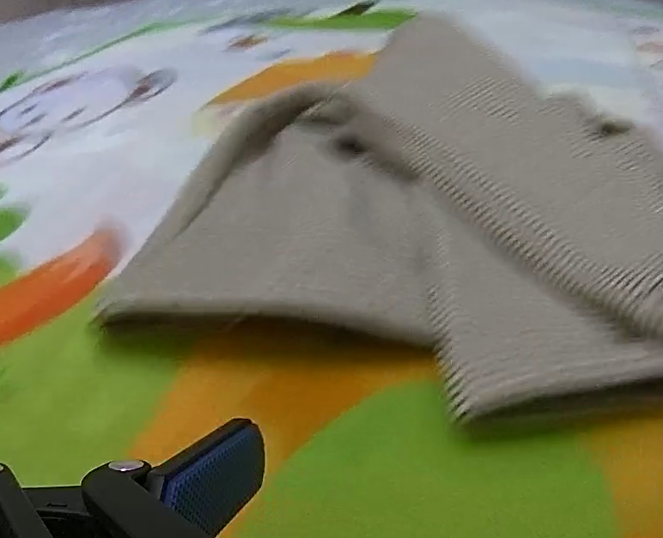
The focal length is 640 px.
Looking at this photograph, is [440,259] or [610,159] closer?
[440,259]

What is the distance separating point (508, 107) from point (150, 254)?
21.6cm

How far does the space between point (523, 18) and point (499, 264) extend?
673mm

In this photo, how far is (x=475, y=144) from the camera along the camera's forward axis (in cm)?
32.9

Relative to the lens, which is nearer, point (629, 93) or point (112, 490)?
point (112, 490)

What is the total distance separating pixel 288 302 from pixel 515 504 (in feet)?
0.359

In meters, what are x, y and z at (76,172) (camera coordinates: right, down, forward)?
(-0.193, -0.070, 0.450)

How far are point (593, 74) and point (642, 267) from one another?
434mm

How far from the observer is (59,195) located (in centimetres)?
41.5

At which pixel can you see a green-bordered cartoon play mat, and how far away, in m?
(380, 512), 0.186 m

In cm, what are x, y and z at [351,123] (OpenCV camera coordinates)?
(1.1, -8.7, 38.2)

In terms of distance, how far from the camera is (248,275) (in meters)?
0.258

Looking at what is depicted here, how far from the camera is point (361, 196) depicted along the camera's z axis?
30.1 centimetres

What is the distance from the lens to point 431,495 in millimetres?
189

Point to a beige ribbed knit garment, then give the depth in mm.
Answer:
(465, 229), 283 mm

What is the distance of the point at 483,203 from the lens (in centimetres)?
29.0

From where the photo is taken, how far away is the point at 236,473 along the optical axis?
126mm

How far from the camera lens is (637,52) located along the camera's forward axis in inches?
26.40

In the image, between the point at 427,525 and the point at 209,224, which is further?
the point at 209,224
